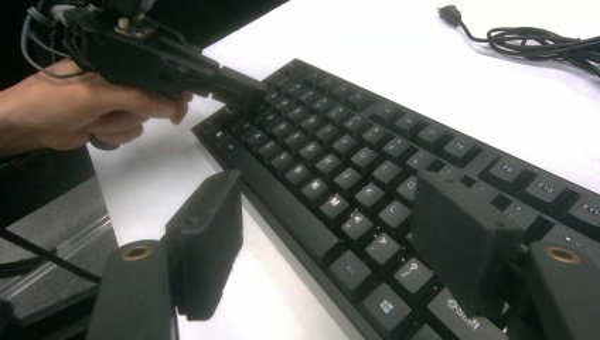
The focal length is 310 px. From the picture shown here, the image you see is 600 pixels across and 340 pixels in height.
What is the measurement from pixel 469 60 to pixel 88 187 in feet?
5.009

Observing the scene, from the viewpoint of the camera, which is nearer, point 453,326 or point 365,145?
point 453,326

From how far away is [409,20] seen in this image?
1.110 ft

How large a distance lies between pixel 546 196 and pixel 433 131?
6.8 cm

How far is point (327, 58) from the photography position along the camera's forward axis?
328mm

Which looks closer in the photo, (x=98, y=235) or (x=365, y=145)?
(x=365, y=145)

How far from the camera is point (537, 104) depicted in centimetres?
21.3

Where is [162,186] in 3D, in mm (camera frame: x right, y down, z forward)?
(-116, 14, 258)

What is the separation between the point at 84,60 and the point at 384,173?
0.205 m

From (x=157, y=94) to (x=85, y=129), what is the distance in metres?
0.071

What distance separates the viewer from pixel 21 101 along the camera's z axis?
21.8cm

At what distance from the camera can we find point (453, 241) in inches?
3.07

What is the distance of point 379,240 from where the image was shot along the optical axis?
0.155 metres

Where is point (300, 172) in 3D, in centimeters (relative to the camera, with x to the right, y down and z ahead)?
(0.1, 0.1, 20.0)

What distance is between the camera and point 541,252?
6.2 cm

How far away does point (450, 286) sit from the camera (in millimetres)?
79

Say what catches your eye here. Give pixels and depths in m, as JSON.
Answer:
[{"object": "black keyboard", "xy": [354, 163], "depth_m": 0.194}]

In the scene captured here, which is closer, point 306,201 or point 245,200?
point 306,201
